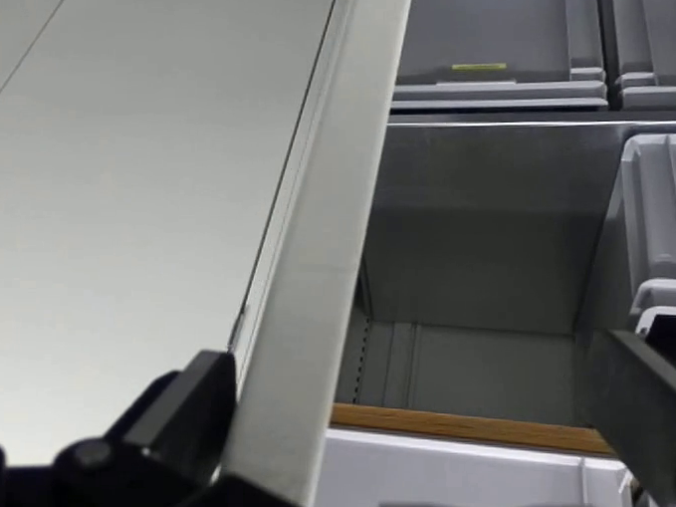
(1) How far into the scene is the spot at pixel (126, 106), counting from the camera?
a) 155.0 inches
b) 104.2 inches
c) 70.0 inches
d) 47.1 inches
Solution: d
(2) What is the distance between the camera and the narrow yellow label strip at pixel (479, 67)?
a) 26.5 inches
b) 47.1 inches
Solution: b
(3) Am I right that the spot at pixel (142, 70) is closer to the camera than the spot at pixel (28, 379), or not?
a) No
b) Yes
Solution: a
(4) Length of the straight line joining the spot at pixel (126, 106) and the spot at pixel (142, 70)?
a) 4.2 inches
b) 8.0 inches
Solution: a
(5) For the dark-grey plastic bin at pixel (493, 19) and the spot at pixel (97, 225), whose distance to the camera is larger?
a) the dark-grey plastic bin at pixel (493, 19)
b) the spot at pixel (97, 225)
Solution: a
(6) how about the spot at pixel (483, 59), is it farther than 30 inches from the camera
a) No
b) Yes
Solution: b
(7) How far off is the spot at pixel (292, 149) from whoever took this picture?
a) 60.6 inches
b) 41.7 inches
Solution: b
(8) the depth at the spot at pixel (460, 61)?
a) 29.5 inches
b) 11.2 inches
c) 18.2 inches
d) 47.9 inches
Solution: d
